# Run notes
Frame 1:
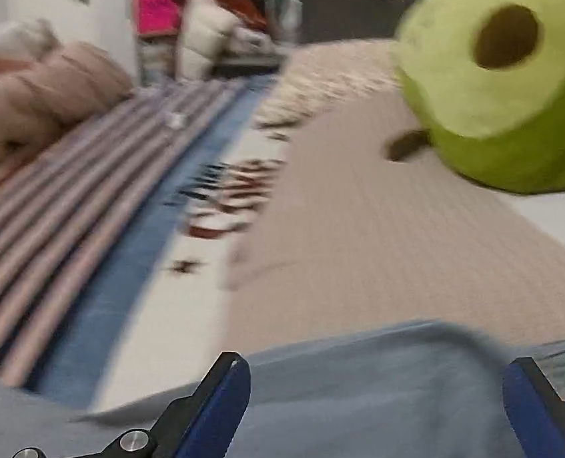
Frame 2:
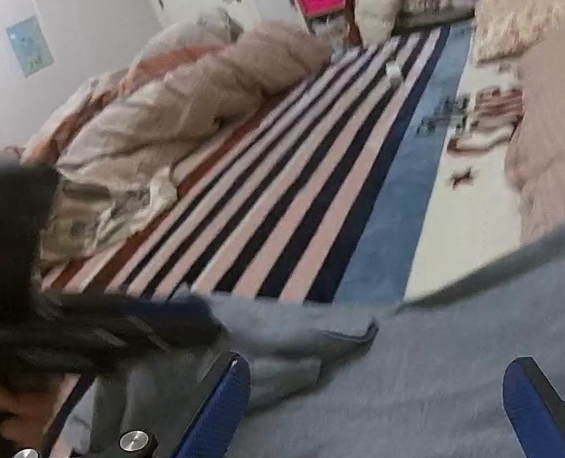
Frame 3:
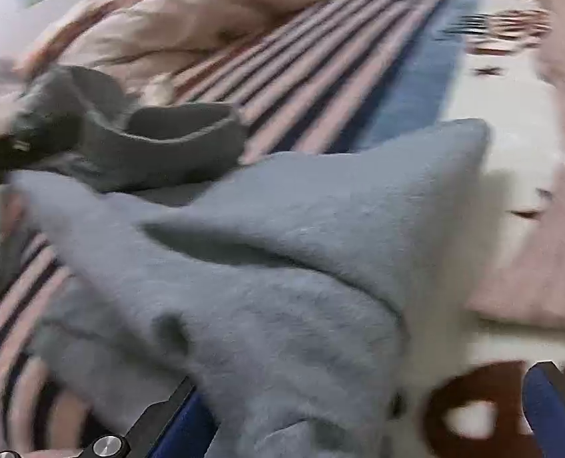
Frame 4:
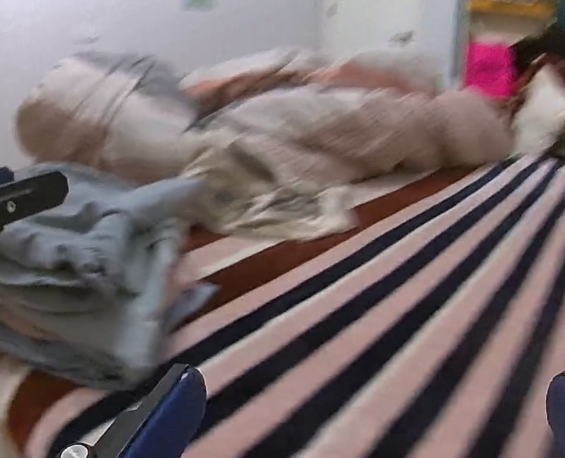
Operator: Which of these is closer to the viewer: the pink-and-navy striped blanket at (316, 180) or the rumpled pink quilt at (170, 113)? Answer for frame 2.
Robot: the pink-and-navy striped blanket
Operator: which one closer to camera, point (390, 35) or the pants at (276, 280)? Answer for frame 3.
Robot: the pants at (276, 280)
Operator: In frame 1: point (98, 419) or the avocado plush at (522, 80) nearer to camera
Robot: point (98, 419)
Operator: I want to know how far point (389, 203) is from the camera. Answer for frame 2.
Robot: 45.3 cm
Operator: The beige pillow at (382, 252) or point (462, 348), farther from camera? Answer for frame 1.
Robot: the beige pillow at (382, 252)
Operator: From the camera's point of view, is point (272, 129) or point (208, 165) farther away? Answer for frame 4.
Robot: point (272, 129)
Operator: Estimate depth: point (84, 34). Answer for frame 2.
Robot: 270.0 cm
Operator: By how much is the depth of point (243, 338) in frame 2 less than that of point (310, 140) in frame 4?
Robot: 50.8 cm
